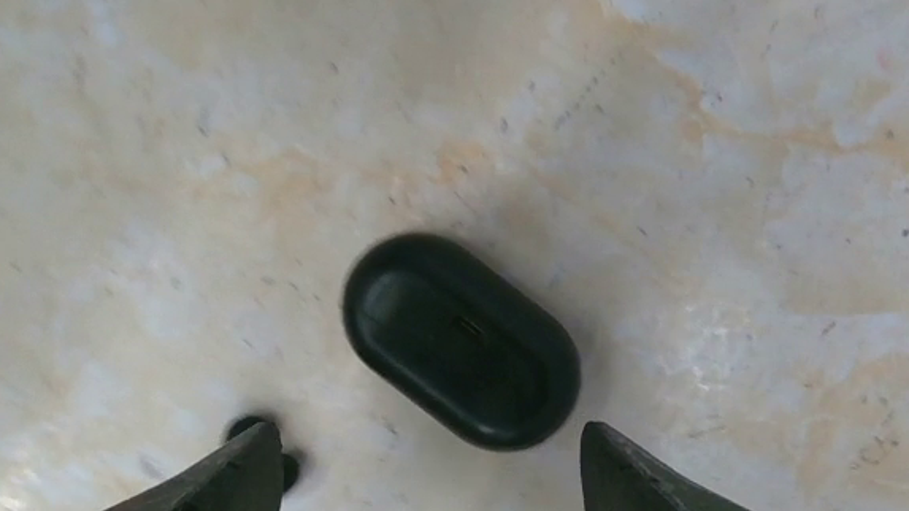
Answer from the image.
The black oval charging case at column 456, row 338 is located 33 mm from the end effector's fingertips.
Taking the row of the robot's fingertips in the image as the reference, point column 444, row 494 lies below it.
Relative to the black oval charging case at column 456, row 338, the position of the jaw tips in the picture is lower.
